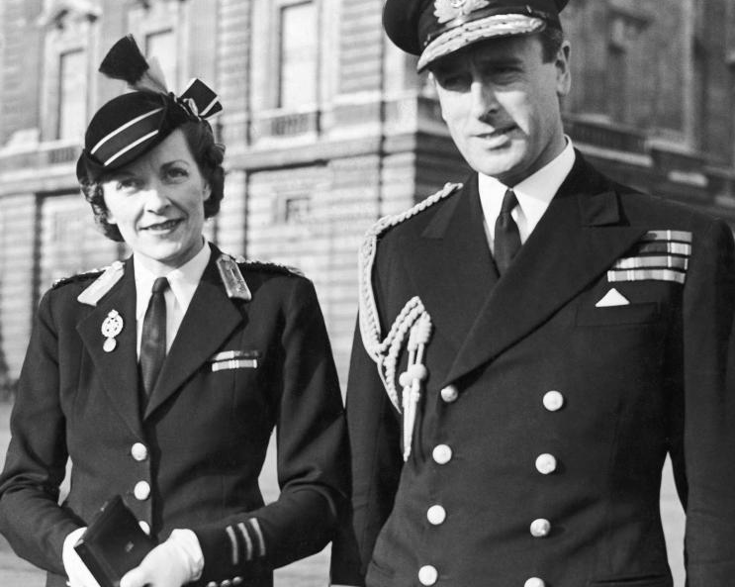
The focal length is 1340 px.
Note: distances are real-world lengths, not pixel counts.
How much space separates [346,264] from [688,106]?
10344mm

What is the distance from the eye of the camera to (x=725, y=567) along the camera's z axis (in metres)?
2.34

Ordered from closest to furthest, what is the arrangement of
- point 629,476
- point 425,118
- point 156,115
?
point 629,476 < point 156,115 < point 425,118

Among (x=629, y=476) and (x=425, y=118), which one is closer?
(x=629, y=476)

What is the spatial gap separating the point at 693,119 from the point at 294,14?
10.3m

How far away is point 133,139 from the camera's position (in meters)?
2.84

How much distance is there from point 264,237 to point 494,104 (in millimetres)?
21482

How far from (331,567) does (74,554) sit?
1.70 feet

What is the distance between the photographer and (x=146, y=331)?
295 cm

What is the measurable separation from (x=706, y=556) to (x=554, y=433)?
339mm

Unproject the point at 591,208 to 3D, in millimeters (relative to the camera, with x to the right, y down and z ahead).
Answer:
(424, -161, 2543)

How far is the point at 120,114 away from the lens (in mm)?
2880

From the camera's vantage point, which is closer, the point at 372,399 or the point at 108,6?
the point at 372,399

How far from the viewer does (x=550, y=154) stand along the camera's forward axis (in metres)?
2.54

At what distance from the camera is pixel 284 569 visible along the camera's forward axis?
8584 millimetres

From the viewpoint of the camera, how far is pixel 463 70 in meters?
2.51

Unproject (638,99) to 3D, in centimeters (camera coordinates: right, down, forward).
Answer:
(545, -390, 2697)

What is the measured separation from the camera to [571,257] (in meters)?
2.49

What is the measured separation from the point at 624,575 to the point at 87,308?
136 cm

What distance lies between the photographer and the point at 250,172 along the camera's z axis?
24285 mm

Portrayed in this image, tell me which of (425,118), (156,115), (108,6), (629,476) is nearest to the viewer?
(629,476)

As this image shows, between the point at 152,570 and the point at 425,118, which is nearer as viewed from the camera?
the point at 152,570

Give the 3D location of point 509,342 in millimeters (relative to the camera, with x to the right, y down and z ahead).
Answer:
(261, 90, 2455)
